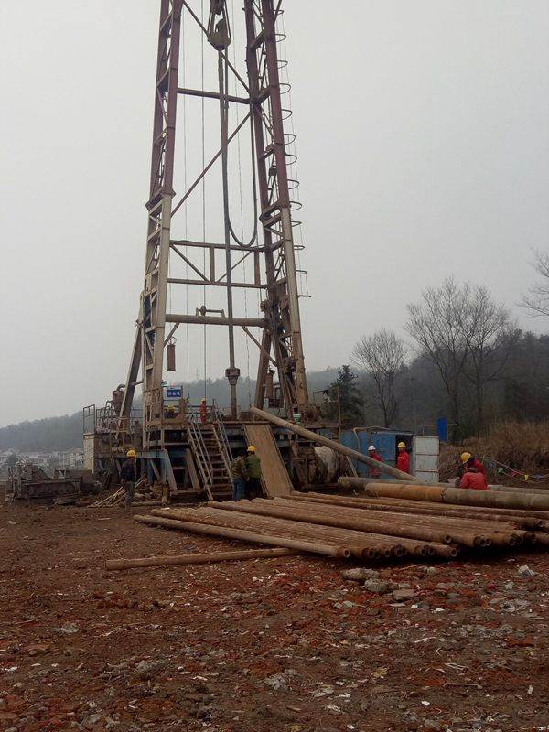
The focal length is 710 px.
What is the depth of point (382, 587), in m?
7.207
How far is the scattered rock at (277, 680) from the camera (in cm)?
483.6
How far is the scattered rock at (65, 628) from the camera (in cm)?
640.6
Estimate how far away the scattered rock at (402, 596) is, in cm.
682.4
